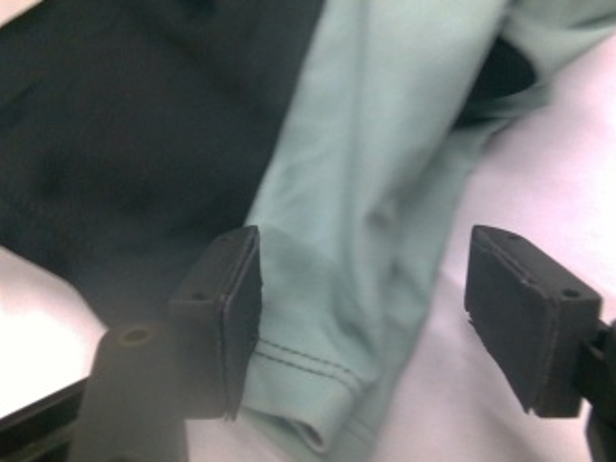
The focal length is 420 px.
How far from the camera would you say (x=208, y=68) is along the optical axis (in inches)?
5.28

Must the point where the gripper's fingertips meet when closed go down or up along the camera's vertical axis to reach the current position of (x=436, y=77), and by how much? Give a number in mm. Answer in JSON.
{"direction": "up", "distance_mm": 41}

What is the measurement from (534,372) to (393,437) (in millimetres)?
38

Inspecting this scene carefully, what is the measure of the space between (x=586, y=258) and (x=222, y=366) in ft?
0.34

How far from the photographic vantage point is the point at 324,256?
0.311 feet

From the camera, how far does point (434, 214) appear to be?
0.10 metres

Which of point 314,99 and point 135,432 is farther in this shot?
point 314,99

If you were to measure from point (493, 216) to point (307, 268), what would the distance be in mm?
59

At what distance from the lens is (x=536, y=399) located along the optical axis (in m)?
0.07

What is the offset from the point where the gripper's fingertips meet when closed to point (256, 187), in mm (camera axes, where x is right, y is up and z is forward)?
(-27, 18, 1)

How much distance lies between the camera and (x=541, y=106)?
0.455ft

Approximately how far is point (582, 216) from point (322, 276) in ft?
0.27

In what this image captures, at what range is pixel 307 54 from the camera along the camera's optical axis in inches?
4.75

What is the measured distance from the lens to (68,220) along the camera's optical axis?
116mm

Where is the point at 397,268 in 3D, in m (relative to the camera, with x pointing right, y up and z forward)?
(0.020, -0.009, 0.094)

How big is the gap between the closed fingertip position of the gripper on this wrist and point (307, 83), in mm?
50

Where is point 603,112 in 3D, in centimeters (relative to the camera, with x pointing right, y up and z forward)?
(10.0, 4.0, 13.6)

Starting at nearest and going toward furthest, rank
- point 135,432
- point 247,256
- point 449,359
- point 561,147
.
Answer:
point 135,432, point 247,256, point 449,359, point 561,147

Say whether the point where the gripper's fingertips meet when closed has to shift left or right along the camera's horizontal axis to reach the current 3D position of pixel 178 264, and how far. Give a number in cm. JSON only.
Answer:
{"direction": "left", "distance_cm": 4.8}

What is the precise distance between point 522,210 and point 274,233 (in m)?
0.08

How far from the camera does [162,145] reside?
4.91 inches

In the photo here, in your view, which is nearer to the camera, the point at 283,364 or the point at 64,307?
the point at 283,364

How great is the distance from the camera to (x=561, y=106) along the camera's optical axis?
0.457ft

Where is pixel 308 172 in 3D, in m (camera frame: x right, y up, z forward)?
(0.000, 0.015, 0.106)

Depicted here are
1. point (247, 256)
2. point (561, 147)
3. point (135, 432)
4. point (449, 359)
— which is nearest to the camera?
point (135, 432)

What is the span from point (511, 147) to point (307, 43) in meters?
0.07

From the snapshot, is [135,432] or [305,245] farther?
[305,245]
